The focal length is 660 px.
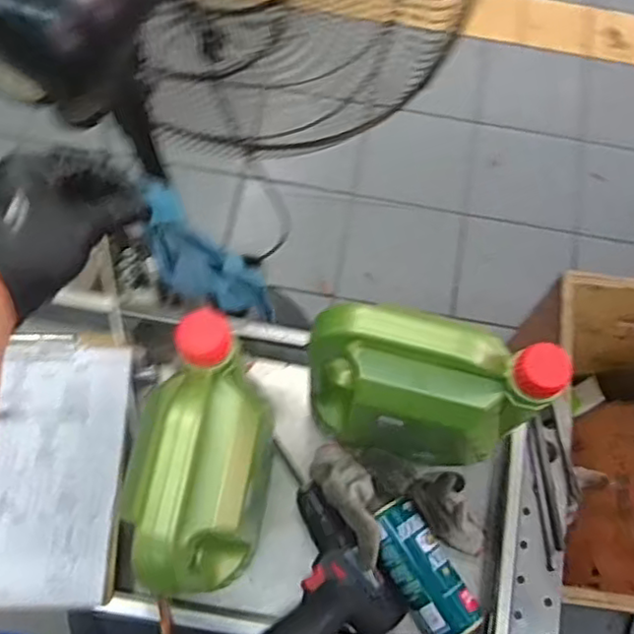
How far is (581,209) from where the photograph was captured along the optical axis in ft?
6.422

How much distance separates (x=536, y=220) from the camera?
6.532 ft

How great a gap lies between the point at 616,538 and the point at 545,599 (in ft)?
2.017

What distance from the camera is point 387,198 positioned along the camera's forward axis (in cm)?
196.3

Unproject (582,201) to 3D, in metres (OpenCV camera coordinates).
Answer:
(0.793, -0.344, 1.959)

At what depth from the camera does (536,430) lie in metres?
0.816

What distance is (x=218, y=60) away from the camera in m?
0.719

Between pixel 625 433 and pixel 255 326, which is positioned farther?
pixel 625 433

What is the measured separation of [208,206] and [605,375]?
42.75 inches

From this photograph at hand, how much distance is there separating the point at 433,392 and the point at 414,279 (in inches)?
51.80

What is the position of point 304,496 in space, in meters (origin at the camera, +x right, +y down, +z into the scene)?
(-0.014, 0.213, 0.772)

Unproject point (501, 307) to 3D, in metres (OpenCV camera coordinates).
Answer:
(0.530, -0.026, 1.875)

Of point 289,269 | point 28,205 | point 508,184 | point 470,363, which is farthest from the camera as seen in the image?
point 508,184

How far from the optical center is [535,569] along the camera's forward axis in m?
0.762

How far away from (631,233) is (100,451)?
1.668 m

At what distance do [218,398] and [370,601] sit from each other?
0.308m

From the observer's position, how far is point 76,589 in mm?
709

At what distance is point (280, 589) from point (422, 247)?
129.2 centimetres

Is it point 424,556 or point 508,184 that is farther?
point 508,184

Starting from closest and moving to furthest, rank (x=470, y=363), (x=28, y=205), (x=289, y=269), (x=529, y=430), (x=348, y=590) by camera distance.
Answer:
1. (x=28, y=205)
2. (x=470, y=363)
3. (x=348, y=590)
4. (x=529, y=430)
5. (x=289, y=269)

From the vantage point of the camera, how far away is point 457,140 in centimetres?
196.3

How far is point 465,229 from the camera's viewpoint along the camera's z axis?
187.8 cm

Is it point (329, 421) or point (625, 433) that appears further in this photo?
point (625, 433)
